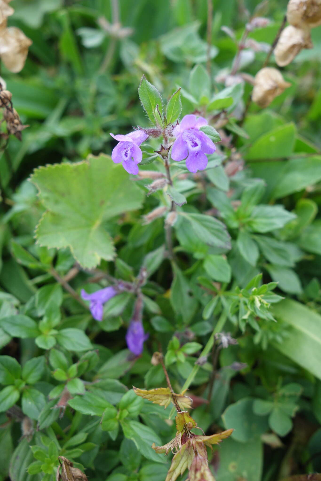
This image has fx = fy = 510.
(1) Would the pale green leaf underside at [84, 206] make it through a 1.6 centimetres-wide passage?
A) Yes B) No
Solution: B)
